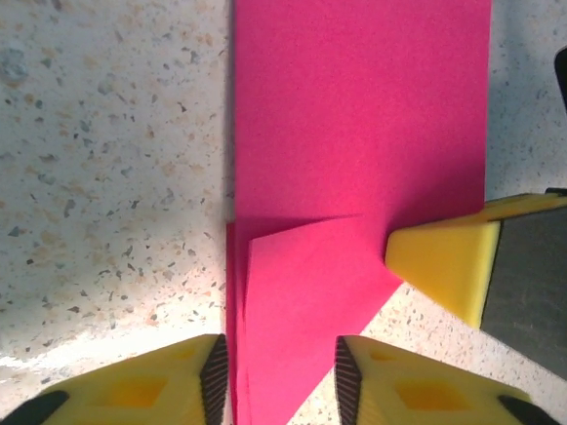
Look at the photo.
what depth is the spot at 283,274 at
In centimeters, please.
13.9 cm

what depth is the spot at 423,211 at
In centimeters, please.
16.0 cm

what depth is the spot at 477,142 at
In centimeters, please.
17.0 cm

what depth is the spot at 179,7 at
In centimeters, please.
10.9 cm

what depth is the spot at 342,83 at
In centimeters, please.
13.8 cm

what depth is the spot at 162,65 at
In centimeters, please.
10.9 cm

